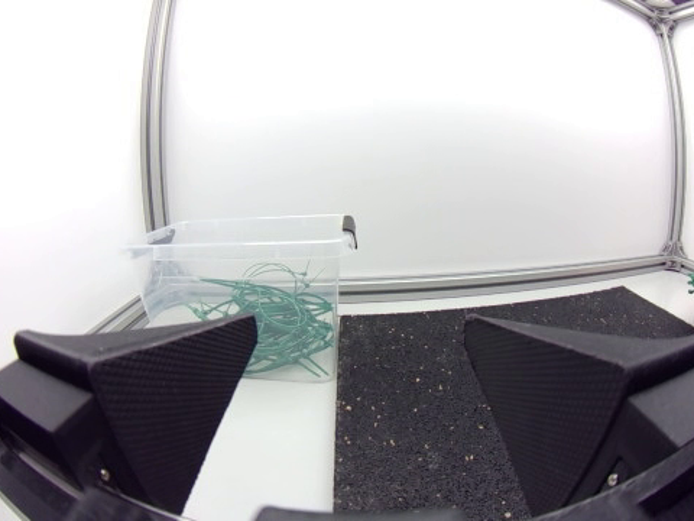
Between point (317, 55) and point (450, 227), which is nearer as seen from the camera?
point (317, 55)

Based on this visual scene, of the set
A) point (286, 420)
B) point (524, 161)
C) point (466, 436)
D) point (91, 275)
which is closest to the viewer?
point (466, 436)

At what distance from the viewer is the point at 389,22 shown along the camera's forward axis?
1.655 feet

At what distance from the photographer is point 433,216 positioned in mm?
614

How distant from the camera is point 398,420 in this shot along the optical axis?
28.8 cm

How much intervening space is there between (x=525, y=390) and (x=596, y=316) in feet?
1.76

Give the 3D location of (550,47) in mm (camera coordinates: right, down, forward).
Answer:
(447, -462, 504)

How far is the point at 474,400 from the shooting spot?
303mm

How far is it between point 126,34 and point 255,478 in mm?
713

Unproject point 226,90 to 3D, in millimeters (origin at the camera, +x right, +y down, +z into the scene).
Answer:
(-238, -324, 542)

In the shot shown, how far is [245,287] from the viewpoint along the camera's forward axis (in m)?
0.33

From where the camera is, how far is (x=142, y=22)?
43.3 centimetres

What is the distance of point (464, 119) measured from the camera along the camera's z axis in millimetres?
560

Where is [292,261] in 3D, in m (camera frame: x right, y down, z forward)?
(-0.052, 0.001, 0.313)

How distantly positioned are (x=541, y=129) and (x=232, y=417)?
734 mm

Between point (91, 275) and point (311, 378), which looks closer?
point (311, 378)

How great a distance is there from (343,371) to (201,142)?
1.632 feet

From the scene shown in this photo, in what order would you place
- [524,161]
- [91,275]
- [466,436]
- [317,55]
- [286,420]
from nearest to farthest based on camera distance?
[466,436]
[286,420]
[91,275]
[317,55]
[524,161]

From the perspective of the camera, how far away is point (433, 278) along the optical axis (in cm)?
61.4

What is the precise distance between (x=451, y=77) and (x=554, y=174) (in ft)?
1.00

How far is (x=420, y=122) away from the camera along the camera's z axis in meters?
0.56

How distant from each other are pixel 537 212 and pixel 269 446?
650 mm
